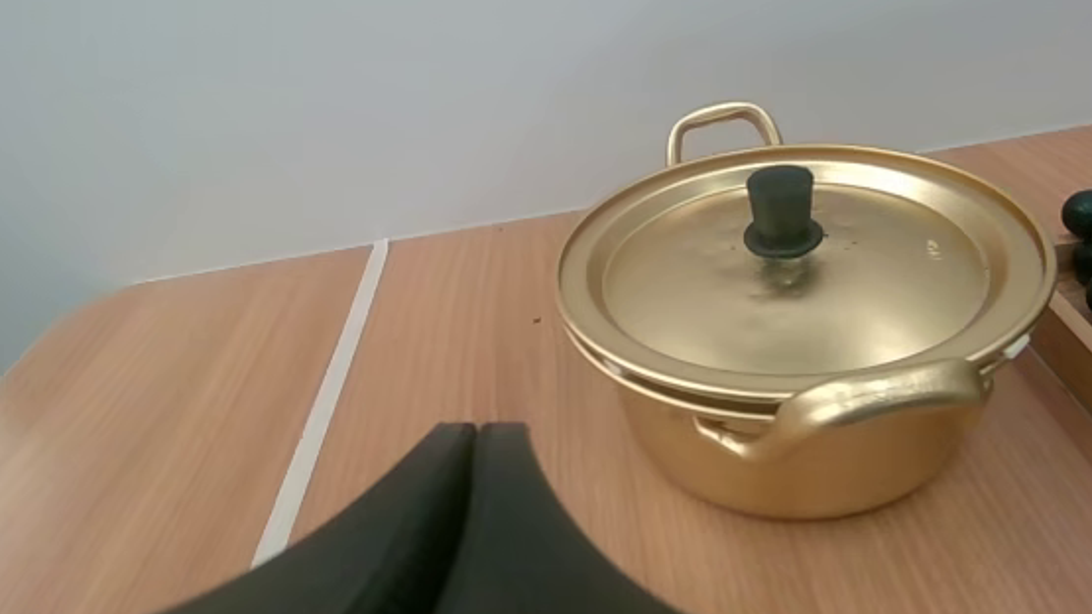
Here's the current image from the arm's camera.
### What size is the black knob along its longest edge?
3.2 centimeters

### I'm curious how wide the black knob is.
2.1 centimeters

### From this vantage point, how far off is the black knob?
26.1 centimeters

